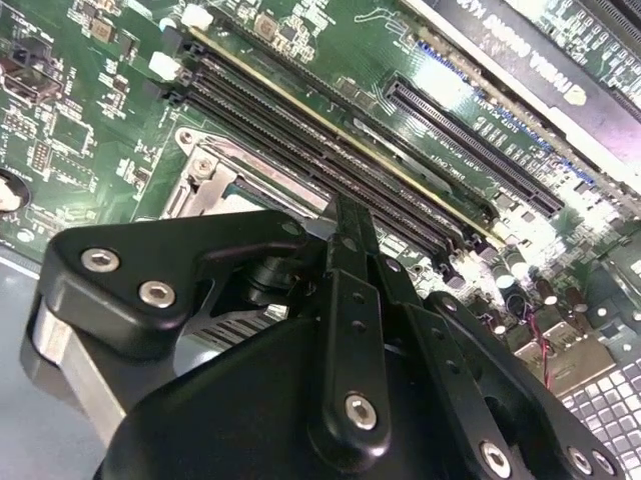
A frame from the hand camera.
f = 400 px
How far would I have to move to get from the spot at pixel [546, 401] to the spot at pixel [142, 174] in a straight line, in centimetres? 18.0 centimetres.
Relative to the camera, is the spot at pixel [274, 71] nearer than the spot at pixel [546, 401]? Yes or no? No.
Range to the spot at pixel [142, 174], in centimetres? 18.7 centimetres.
